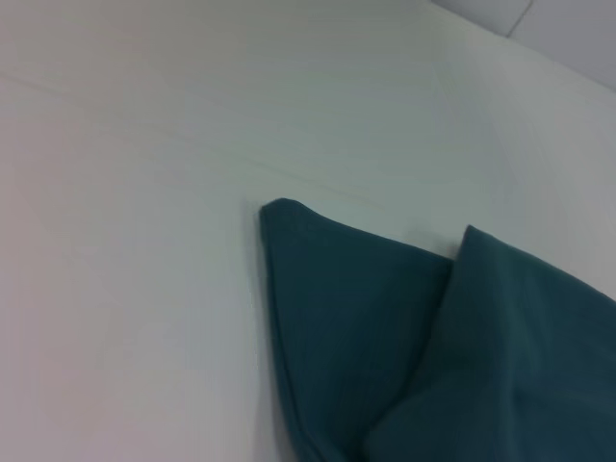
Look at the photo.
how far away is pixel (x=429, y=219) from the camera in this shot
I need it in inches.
about 15.4 inches
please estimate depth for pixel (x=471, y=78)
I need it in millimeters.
about 680 millimeters
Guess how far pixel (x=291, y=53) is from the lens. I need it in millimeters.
about 492 millimeters
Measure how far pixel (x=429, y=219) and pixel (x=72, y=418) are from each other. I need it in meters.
about 0.266 meters
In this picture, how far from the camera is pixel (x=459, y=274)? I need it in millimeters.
about 335 millimeters
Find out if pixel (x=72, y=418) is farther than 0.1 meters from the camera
yes
